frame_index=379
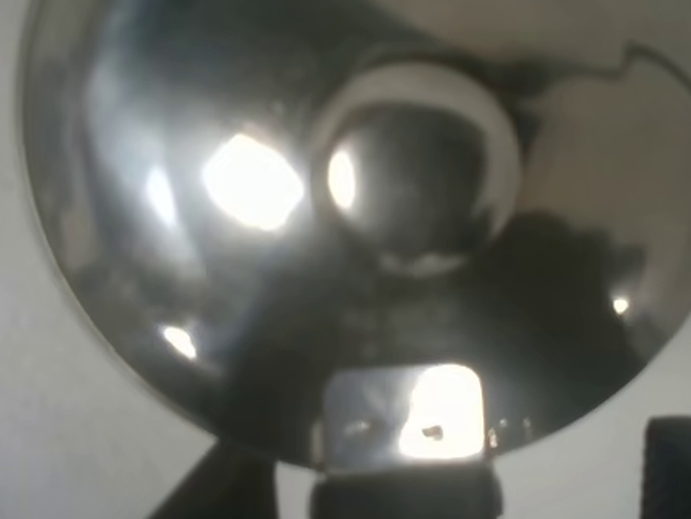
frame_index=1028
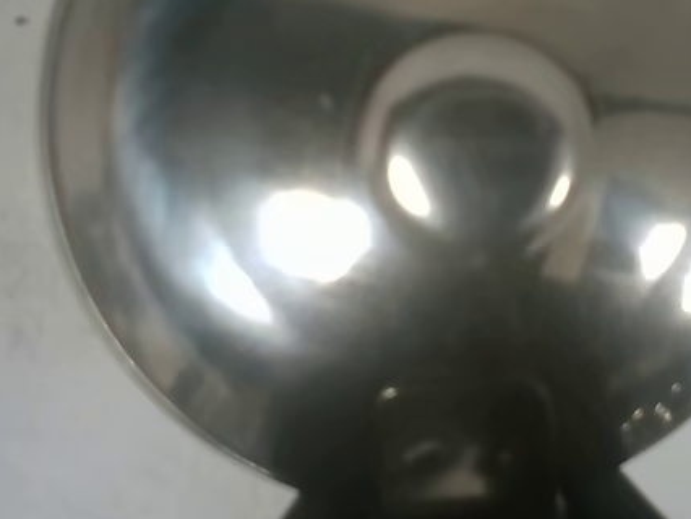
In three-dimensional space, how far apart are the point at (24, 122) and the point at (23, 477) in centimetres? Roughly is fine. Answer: 7 cm
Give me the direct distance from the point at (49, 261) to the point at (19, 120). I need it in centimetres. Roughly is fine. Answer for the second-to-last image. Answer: 3 cm
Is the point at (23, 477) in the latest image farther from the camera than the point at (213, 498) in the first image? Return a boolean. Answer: true
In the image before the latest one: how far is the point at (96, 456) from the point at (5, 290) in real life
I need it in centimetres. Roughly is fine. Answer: 4 cm
